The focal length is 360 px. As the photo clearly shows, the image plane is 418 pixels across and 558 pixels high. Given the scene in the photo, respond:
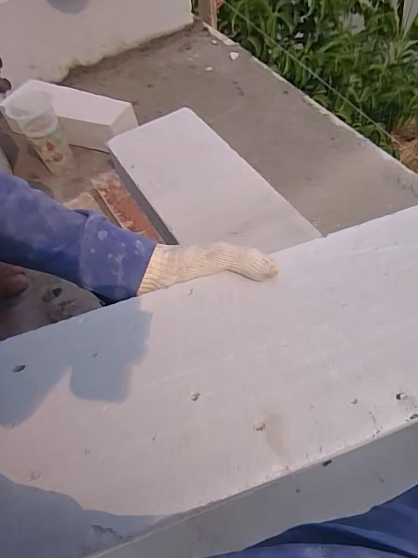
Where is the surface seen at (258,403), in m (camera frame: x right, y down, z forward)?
(0.042, 0.108, 0.293)

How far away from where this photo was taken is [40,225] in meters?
0.361

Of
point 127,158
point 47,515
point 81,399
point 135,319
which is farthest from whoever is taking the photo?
point 127,158

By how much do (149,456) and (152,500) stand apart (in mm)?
32

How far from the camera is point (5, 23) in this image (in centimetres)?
93.3

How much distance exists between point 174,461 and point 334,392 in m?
0.143

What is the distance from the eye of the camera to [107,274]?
1.242ft

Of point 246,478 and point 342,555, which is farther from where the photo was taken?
point 246,478

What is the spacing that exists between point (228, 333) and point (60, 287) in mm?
459

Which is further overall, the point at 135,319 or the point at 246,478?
the point at 135,319

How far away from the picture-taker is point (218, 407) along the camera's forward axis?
0.968ft

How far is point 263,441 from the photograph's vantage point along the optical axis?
27.4 centimetres

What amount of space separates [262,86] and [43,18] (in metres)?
0.545

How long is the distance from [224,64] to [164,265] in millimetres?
913

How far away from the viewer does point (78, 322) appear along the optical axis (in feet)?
1.163

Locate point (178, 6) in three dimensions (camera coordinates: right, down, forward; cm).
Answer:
(-7.7, -72.9, 108.3)

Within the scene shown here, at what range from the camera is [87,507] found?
0.854 ft

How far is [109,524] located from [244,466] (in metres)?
0.108

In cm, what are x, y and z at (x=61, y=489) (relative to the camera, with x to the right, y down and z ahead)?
(-11.4, 16.5, 27.0)

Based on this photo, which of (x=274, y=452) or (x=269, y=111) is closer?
(x=274, y=452)

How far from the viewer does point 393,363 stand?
0.303 m

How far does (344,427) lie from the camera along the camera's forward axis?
0.274m

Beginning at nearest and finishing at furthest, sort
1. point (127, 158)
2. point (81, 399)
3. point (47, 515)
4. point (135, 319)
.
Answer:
point (47, 515), point (81, 399), point (135, 319), point (127, 158)
